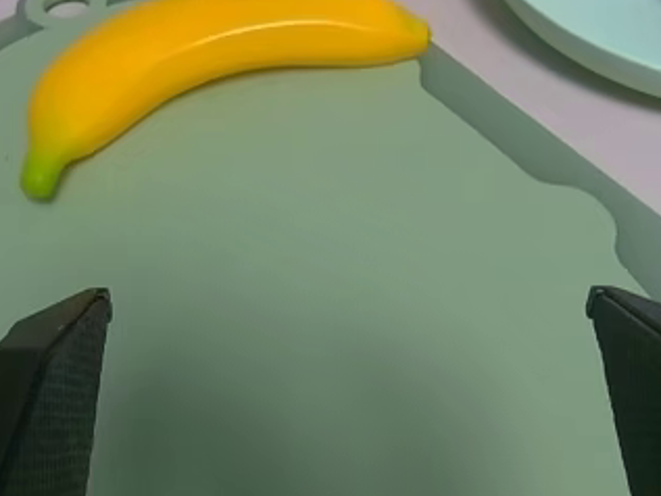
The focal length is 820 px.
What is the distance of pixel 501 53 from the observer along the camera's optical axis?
0.338 metres

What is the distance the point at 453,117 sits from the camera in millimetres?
311

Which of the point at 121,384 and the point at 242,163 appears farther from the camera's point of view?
the point at 242,163

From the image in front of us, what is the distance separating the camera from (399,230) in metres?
0.275

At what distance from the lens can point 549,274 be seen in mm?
264

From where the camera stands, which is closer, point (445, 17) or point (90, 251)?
point (90, 251)

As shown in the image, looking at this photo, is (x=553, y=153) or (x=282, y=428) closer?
(x=282, y=428)

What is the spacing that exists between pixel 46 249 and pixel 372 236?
108 millimetres

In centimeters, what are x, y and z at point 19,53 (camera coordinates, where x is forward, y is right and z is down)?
(33.1, -12.8, -8.0)

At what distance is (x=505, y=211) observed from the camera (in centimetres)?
28.1

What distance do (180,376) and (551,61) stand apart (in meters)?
0.198

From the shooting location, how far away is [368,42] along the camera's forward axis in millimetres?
320

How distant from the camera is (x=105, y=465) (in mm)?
221

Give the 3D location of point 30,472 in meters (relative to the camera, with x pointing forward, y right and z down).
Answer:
(0.088, -0.033, 0.025)

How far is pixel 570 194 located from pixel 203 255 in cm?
12.6

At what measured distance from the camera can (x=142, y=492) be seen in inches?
8.50

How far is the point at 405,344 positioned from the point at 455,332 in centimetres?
1.6

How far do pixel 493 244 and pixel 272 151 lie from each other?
0.280ft

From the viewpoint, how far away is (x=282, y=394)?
0.236 meters

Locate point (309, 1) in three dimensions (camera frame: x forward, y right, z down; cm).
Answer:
(31.8, -0.8, -9.5)

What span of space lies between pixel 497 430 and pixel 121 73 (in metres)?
0.180
